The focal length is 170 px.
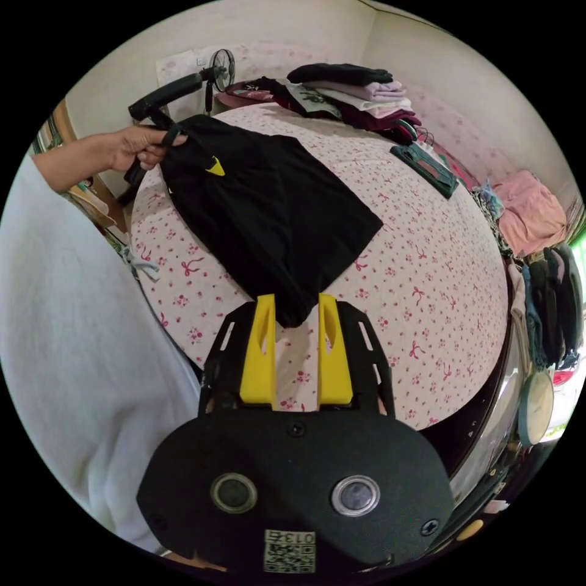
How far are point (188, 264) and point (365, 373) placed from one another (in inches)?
9.28

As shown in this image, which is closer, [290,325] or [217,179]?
[290,325]

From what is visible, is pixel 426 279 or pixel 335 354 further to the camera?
pixel 426 279

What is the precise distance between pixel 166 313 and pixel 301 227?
0.709 ft

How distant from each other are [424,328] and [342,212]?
0.743 feet

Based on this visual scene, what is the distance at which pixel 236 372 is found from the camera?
68mm

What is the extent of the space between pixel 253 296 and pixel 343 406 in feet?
0.54

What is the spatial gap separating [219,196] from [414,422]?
45.0 cm

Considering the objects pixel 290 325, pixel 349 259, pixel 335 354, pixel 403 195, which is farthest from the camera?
pixel 403 195

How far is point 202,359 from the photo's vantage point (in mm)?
172

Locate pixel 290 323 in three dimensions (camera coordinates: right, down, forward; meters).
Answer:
(-0.004, 0.031, 0.190)

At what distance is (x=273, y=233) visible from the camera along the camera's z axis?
22.4cm

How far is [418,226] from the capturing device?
0.29 metres

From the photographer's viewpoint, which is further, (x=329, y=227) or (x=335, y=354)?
(x=329, y=227)

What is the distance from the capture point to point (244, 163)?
0.27 metres

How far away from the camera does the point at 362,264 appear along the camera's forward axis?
0.23 m

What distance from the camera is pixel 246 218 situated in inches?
8.71

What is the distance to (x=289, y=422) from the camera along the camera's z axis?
4.6 centimetres

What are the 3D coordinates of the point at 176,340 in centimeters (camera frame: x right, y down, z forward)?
(-14.4, 5.4, 17.4)

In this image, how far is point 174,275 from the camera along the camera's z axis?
19.7 centimetres

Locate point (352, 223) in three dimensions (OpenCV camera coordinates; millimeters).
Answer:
(92, -116, 249)

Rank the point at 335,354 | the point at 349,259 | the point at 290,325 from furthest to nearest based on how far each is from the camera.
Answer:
the point at 349,259 → the point at 290,325 → the point at 335,354

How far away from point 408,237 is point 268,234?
25.9cm
